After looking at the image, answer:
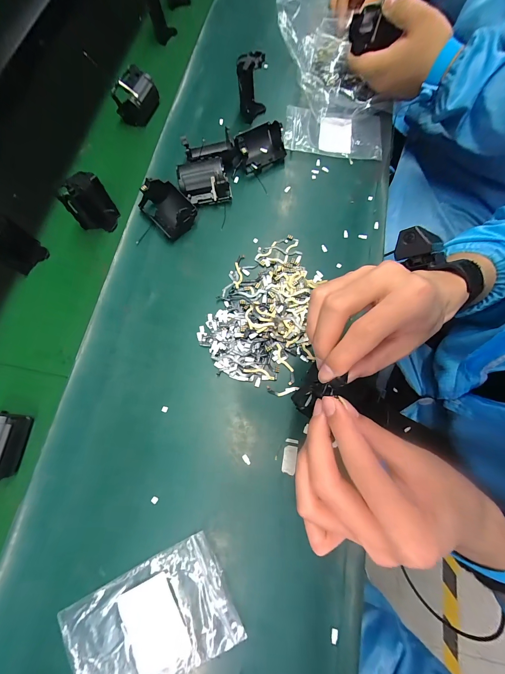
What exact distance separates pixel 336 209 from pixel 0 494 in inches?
21.50

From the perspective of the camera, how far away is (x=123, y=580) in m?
0.26

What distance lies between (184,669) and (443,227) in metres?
0.74

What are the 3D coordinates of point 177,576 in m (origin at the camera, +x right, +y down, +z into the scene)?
(-0.075, 0.239, 0.265)

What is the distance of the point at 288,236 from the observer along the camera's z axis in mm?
373

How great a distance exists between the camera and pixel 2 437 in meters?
0.28

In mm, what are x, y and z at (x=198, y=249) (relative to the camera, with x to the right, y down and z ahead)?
(-76, -122, 372)

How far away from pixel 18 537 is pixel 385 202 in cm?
60.2

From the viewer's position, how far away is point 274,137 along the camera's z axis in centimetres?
40.4

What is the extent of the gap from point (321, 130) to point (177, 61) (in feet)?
1.30

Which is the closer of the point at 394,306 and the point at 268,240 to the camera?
the point at 394,306

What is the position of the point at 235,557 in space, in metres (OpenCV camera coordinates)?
(-0.018, 0.226, 0.272)

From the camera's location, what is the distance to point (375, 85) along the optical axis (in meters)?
0.43

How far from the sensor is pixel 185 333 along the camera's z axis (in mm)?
337

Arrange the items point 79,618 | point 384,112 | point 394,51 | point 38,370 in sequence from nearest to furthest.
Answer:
point 79,618 < point 38,370 < point 394,51 < point 384,112

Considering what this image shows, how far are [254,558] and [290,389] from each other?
0.18m

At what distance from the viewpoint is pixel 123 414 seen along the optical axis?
307 millimetres

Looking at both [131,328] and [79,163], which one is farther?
[79,163]

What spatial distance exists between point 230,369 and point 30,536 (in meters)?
0.26

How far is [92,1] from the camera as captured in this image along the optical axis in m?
0.56

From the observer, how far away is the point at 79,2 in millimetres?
569

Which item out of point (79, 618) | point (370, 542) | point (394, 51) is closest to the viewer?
point (370, 542)

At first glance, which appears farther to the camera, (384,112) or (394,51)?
(384,112)
